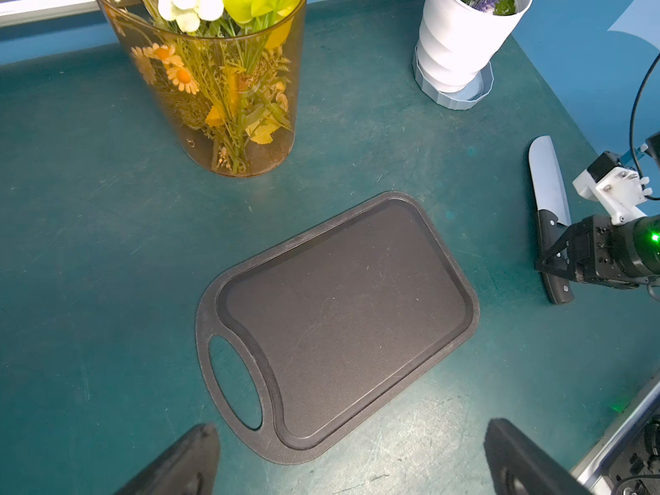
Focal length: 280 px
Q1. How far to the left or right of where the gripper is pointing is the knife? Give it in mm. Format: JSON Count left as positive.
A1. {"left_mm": -289}

